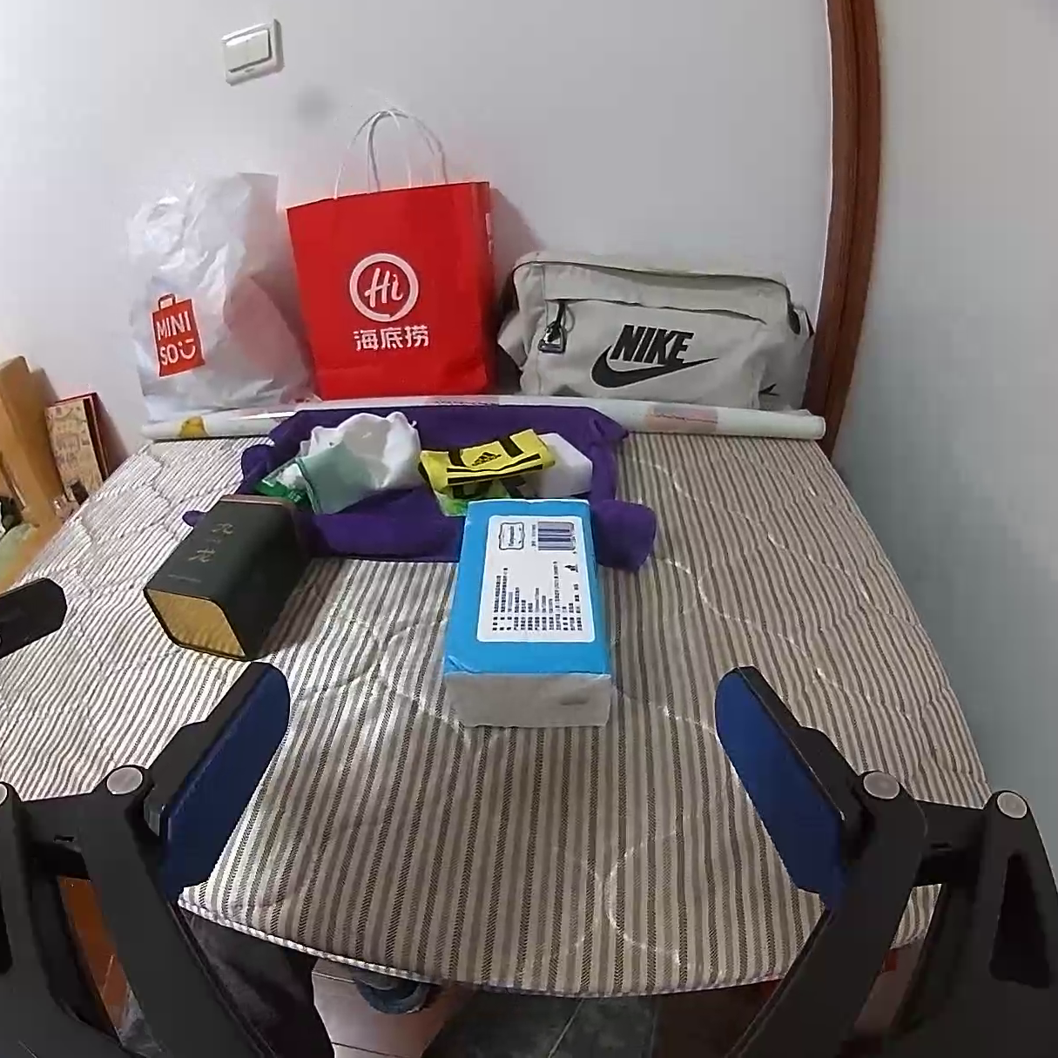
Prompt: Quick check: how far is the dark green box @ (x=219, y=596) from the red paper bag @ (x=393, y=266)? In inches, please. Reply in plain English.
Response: The dark green box @ (x=219, y=596) and the red paper bag @ (x=393, y=266) are 16.8 inches apart.

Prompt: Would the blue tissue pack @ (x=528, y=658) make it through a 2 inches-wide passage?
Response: no

